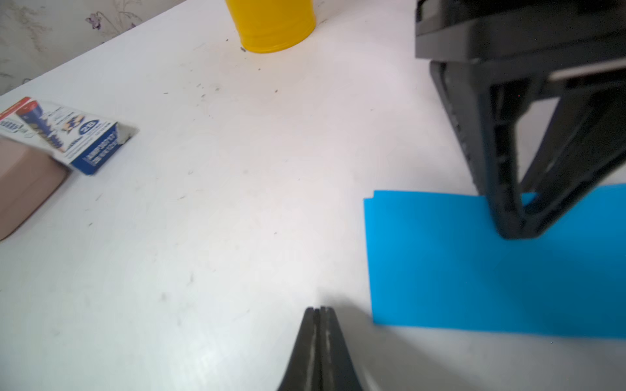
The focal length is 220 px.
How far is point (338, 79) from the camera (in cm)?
19.2
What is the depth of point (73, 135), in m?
0.19
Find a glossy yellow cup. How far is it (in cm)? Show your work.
Pixel: (275, 23)
Opposite edges: (236, 26), (315, 26)
Apparent size = 315 − 236 = 79 px
Physical size ≈ 8.3 cm
Distance = focal length × physical size ÷ apparent size = 220 × 8.3 ÷ 79 = 23.1 cm
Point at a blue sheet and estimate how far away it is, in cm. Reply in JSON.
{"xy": [453, 277], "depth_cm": 10.0}
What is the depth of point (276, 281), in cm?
11.4
